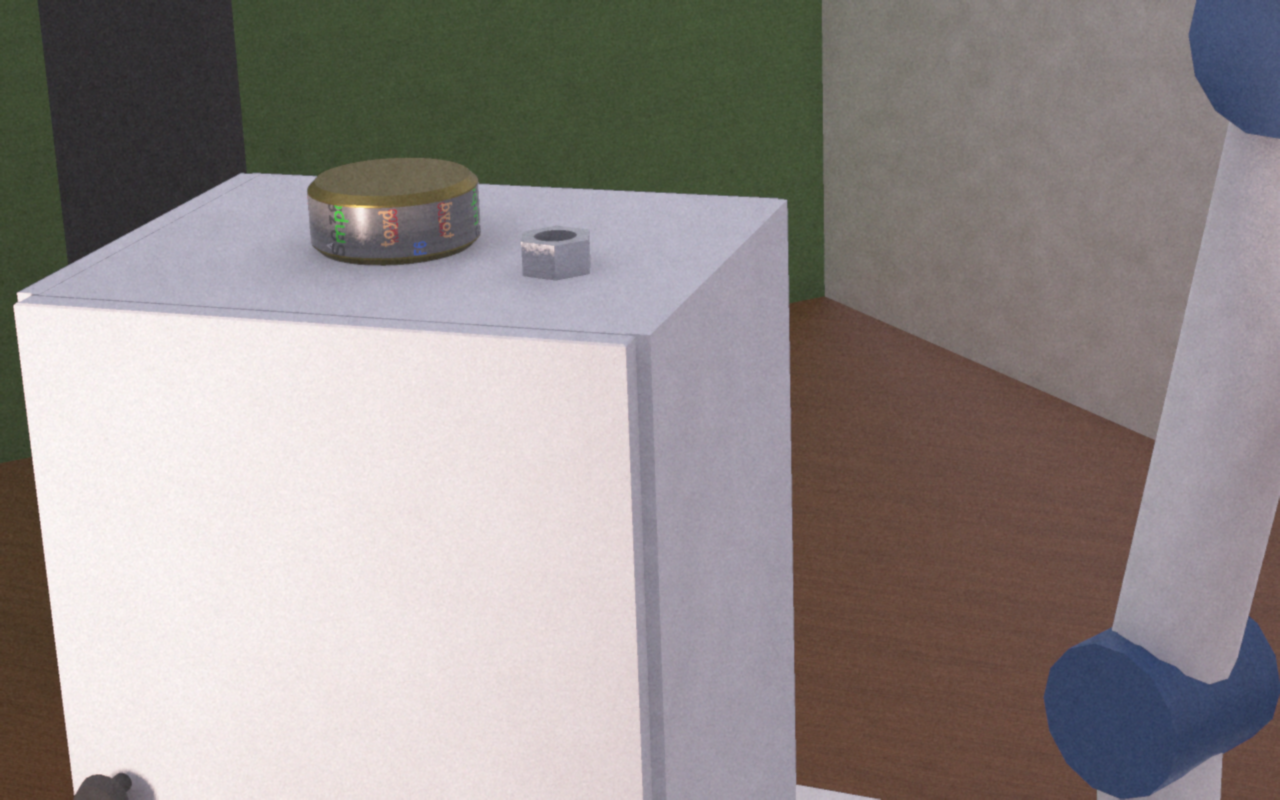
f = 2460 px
Pick the farther one: the spot at pixel (x=1154, y=137) or the can @ (x=394, y=211).
the spot at pixel (x=1154, y=137)
Please tell me the depth of the nut @ (x=555, y=252) as seen from the camera. Answer in cm. A rough figure will do.
116 centimetres
Which would the camera see as farther away: the spot at pixel (x=476, y=665) or the spot at pixel (x=1113, y=659)?
the spot at pixel (x=1113, y=659)
How far off is the spot at pixel (x=594, y=501) from whoever took this picture? Answer in cm. A rough figure will do.
110 centimetres
Tell me the distance from the viewpoint to the spot at pixel (x=196, y=774). Answer in cm. A rough figure will do.
122 centimetres
Depth reading at the spot at pixel (x=508, y=571)? Answer in cm. A rough figure will do.
112 centimetres
